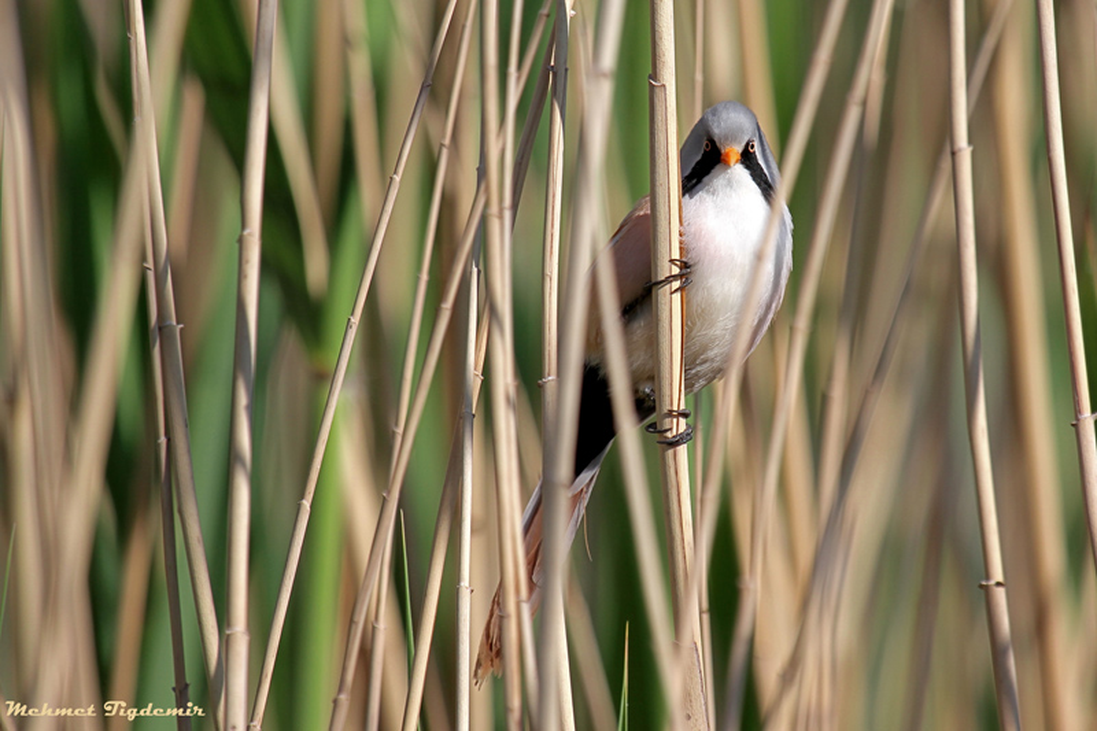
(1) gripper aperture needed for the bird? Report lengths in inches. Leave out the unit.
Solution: 1.9
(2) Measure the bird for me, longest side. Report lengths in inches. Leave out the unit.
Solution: 6.7
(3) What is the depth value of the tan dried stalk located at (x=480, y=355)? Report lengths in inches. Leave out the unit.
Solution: 13.0
